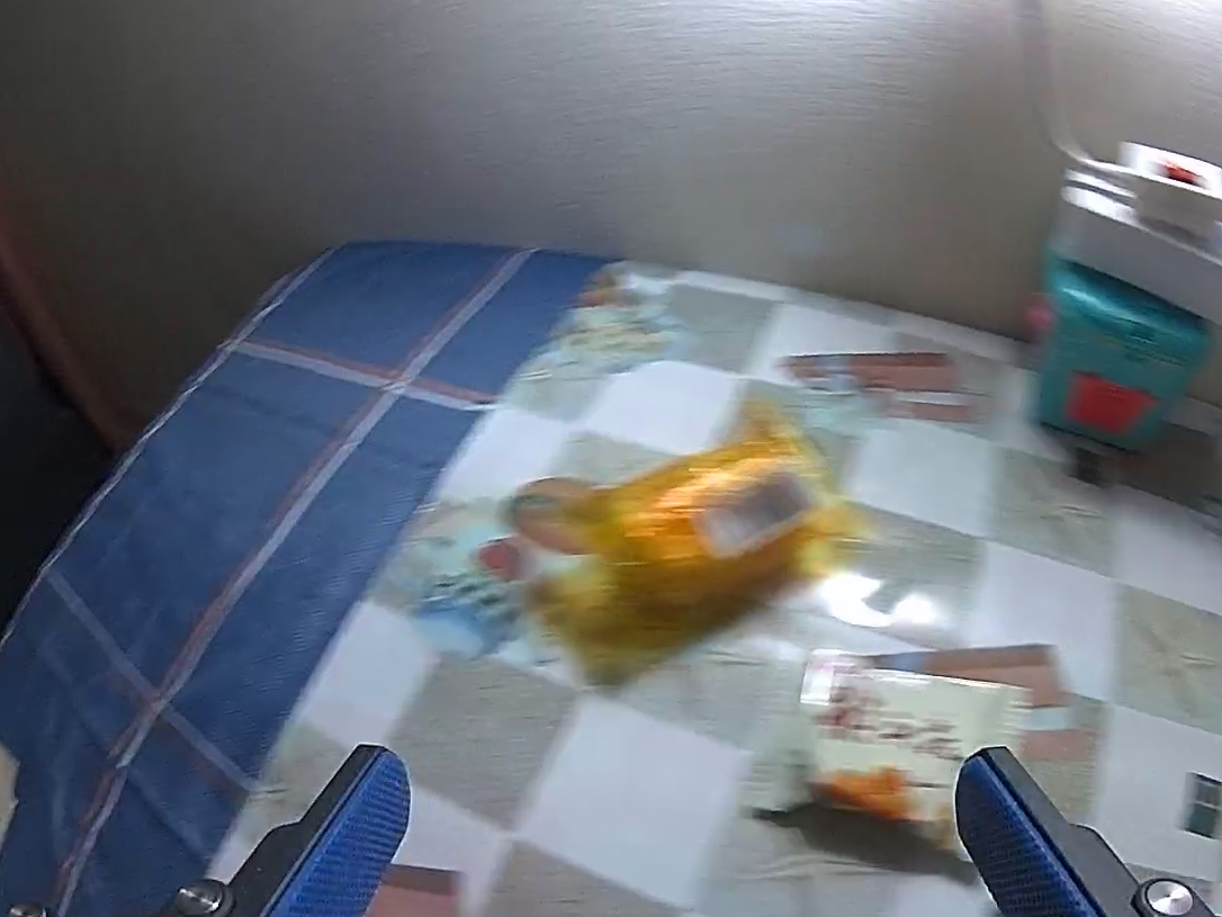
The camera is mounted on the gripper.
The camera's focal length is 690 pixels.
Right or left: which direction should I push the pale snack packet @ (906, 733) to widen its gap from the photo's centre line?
Right
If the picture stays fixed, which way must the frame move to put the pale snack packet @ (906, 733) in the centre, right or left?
Right
